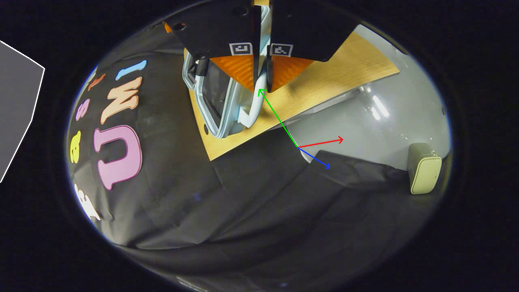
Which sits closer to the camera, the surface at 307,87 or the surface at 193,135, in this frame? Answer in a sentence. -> Out of the surface at 307,87 and the surface at 193,135, closest to the camera is the surface at 307,87.
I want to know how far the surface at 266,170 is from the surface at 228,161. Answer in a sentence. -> The surface at 266,170 and the surface at 228,161 are 23.6 cm apart.
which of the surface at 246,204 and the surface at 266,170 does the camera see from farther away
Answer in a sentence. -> Between the surface at 246,204 and the surface at 266,170, the greater distance from the camera belongs to the surface at 266,170.
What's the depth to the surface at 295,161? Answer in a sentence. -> In this image, the depth of the surface at 295,161 is roughly 90.1 cm.
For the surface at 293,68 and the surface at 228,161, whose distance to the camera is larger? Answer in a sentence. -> Of the surface at 293,68 and the surface at 228,161, the one with the larger depth is the surface at 228,161.
